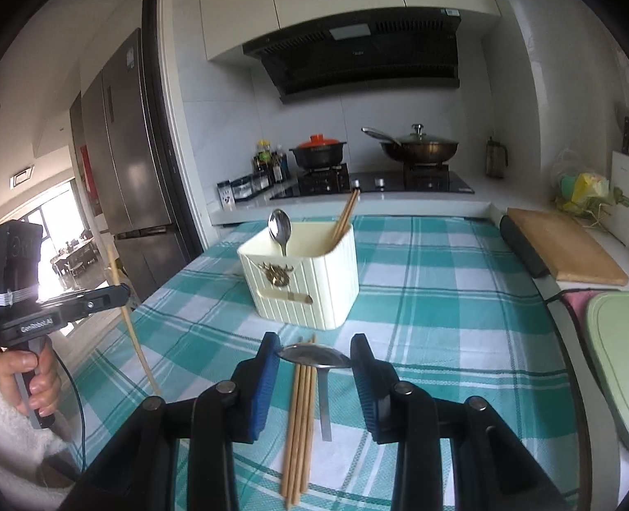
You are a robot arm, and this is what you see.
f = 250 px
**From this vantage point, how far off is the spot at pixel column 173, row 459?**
approximately 5.3cm

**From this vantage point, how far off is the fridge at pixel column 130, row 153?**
approximately 91.9cm

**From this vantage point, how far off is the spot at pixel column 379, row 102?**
approximately 107.5cm

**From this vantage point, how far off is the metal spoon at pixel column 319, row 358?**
approximately 11.0cm

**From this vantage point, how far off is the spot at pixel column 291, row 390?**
approximately 28.5cm

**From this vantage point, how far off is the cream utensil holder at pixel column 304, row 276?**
approximately 33.8cm

